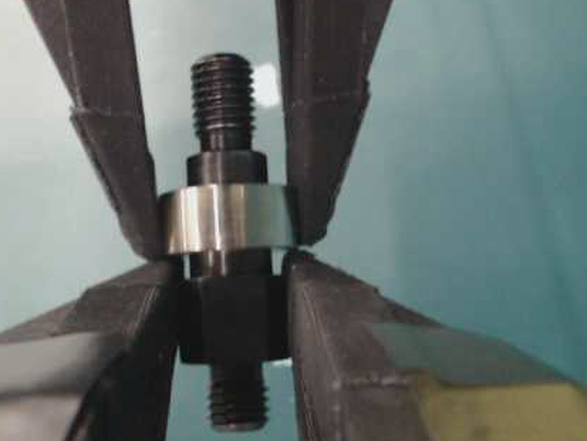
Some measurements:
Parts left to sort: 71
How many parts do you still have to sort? I still have 71 parts to sort.
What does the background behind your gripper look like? A smooth blue-green surface
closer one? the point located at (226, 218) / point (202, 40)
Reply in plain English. The point located at (226, 218), I think.
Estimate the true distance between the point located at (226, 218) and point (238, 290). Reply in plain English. 1.2 centimeters
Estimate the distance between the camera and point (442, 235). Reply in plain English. Maybe 26.0 centimeters.
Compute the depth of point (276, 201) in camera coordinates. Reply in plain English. Estimated at 15.7 centimeters.
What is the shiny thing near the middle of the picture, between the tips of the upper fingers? It is a smooth, silver-coloured metal ring.
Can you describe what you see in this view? Dark gripper fingers come in from the top and bottom of the view around a black metal part with threaded ends and a shiny silver ring around its middle. Behind them is a smooth teal surface with some light reflecting off it, and there is a yellowish patch in the lower right corner.
